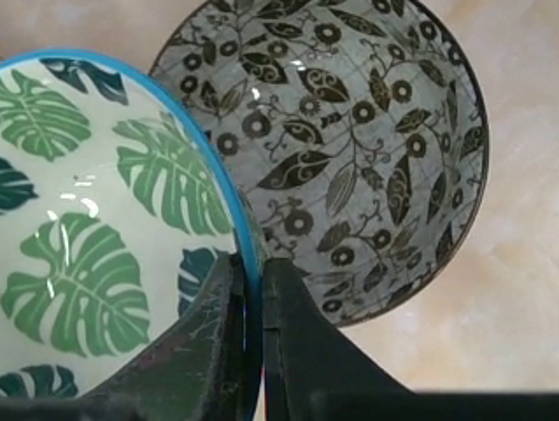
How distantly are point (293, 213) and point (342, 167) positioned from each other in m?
0.03

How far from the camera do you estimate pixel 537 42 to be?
252 mm

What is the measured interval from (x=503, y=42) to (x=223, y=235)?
0.458 feet

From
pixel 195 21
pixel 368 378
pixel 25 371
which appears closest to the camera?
pixel 368 378

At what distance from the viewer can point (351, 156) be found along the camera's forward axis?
0.860 feet

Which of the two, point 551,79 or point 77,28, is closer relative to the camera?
point 551,79

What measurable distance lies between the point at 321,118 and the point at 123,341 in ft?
0.38

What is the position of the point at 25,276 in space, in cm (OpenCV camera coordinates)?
(-7.4, 1.9, 20.1)

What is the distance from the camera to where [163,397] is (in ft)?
0.26

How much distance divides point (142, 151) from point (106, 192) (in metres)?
0.02

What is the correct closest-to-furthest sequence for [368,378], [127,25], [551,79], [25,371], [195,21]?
[368,378] → [25,371] → [195,21] → [551,79] → [127,25]

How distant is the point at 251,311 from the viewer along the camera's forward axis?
119 mm

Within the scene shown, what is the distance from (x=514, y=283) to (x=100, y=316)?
5.92 inches

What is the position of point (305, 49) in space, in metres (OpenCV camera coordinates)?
(0.010, -0.060, 0.255)

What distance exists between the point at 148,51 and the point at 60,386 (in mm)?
157

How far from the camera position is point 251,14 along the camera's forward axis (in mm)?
234

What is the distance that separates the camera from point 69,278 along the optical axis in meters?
0.20

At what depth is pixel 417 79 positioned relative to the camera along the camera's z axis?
9.39 inches

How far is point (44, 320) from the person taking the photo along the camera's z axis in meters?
0.20

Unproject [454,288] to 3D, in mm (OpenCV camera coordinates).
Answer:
(67, 29, 263)

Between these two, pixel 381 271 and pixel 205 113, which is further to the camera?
pixel 205 113

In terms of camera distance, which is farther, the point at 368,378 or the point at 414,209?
the point at 414,209

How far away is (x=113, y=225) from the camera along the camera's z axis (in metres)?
0.20
